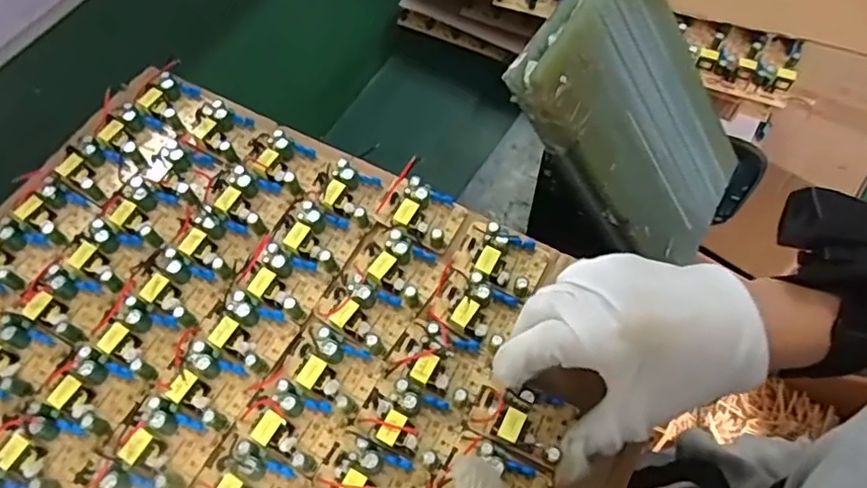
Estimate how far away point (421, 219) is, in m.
0.366
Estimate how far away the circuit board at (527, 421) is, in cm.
31.6
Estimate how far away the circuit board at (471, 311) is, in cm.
34.2
